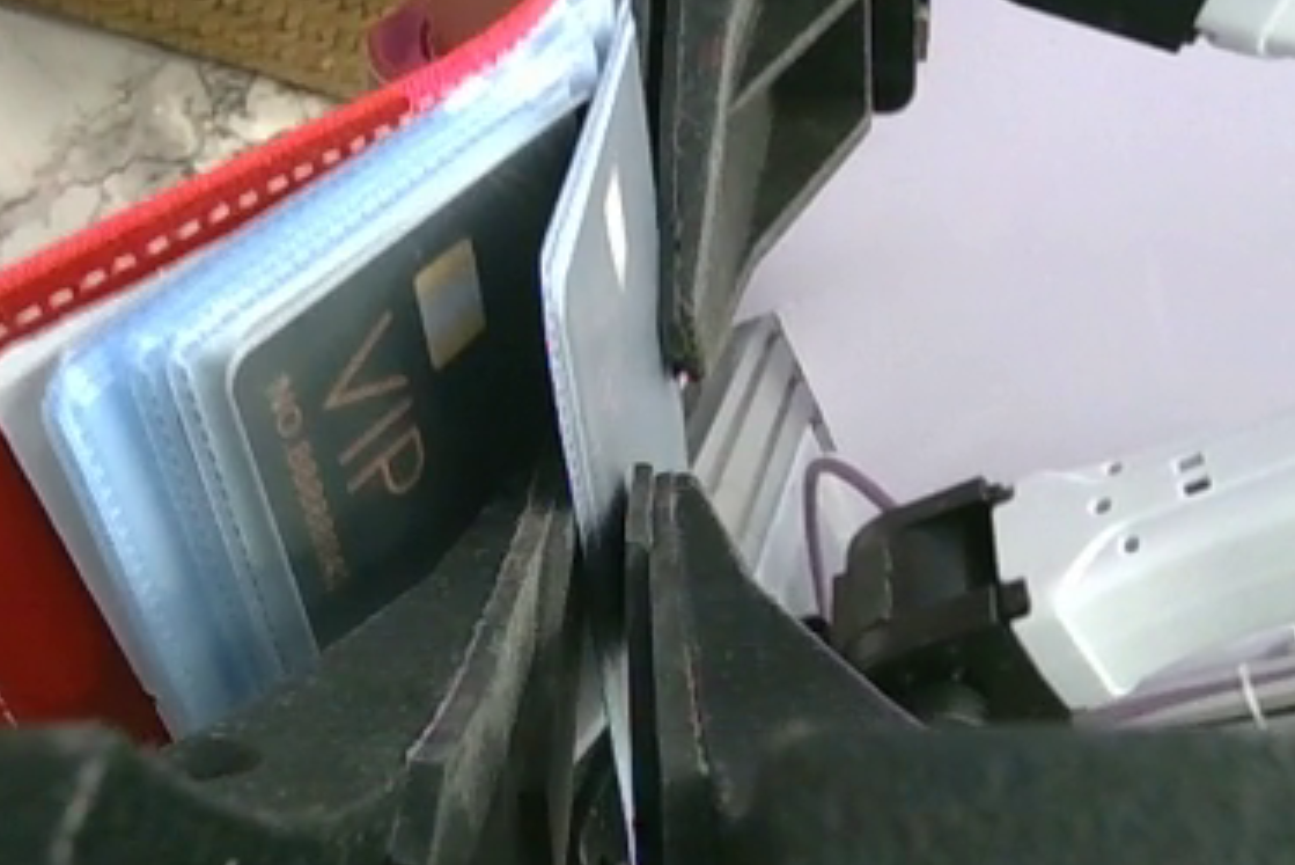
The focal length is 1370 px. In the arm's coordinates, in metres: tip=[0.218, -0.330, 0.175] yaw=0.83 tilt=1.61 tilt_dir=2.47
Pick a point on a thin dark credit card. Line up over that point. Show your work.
Thin dark credit card: at (390, 401)
Spot straight below the gripper: (606, 501)
Gap right in the image ≈ -0.037 m
Gap up in the image ≈ -0.014 m, ignoring height (the point only appears above the landing spot because of the viewpoint)
Image right, in the arm's axes = (cos(yaw), sin(yaw)) = (cos(0.83), sin(0.83)) = (0.675, 0.738)
Image up, in the arm's axes = (-sin(yaw), cos(yaw)) = (-0.738, 0.675)
Move = gap right × image right + gap up × image up = -0.037 × (0.675, 0.738) + (-0.014) × (-0.738, 0.675) = (-0.015, -0.037) m
New position = tip + move = (0.218, -0.330) + (-0.015, -0.037) = (0.203, -0.367) m
Distance to move = √((-0.015)² + (-0.037)²) = 0.040 m
Lined up to begin with (within 0.02 m)? 0.040 ≥ 0.02, so no
